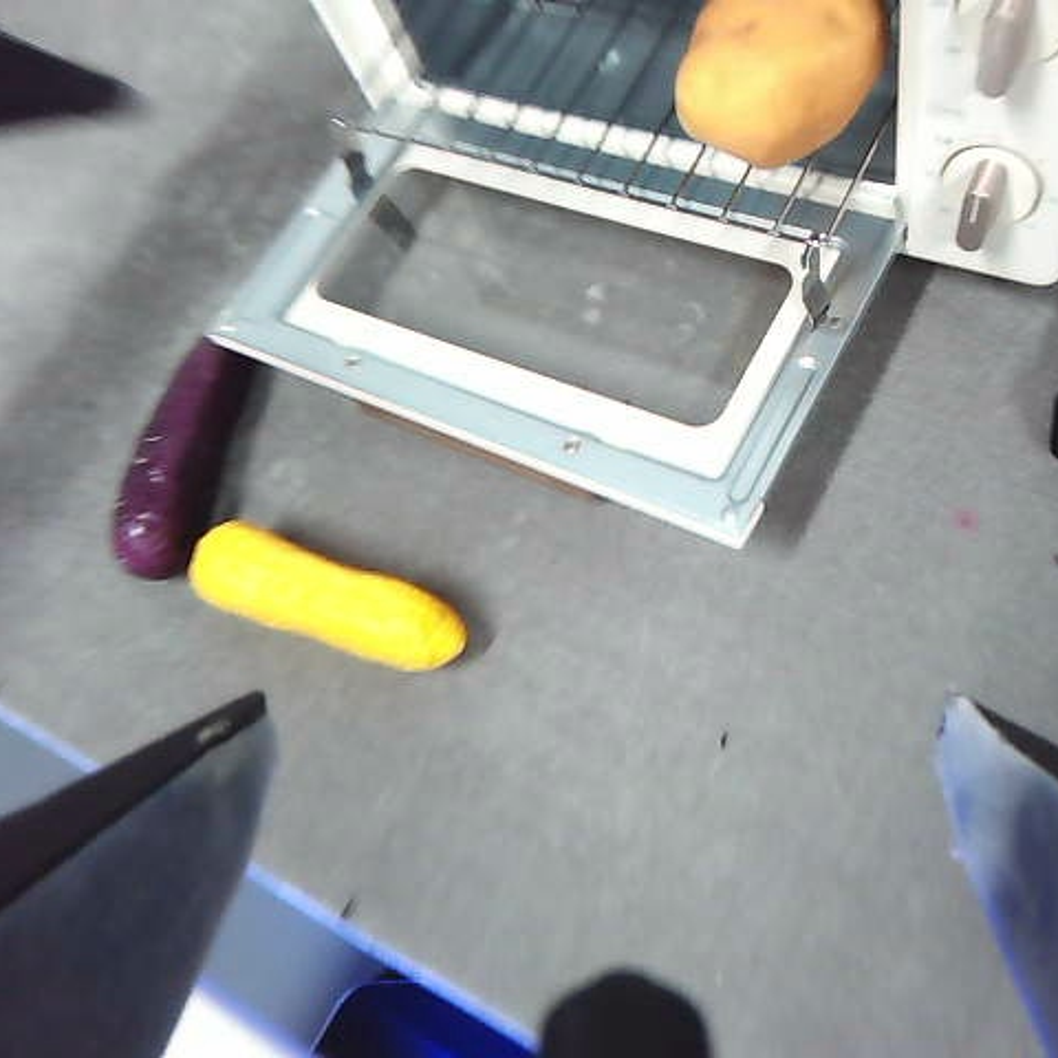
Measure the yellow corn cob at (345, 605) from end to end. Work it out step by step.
Actual size ≈ 13.1 cm
Endpoints: (194, 552), (465, 647)
Apparent size = √((465 - 194)² + (647 - 552)²) = 287 px
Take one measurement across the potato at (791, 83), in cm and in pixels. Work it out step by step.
Actual size ≈ 7.0 cm
Endpoints: (677, 83), (871, 83)
Apparent size = 871 - 677 = 194 px
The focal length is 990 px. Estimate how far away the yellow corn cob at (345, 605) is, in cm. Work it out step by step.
Depth = focal length × actual size / apparent size = 990 × 13.1 / 287 = 45.2 cm
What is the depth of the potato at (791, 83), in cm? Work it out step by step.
Depth = focal length × actual size / apparent size = 990 × 7.0 / 194 = 35.7 cm
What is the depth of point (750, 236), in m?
0.472
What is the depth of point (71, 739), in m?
0.461
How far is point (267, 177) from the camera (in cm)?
59.8
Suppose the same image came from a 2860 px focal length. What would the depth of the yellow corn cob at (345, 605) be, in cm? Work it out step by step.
Depth = focal length × actual size / apparent size = 2860 × 13.1 / 287 = 130.5 cm
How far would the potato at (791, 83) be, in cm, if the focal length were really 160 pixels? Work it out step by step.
Depth = focal length × actual size / apparent size = 160 × 7.0 / 194 = 5.8 cm
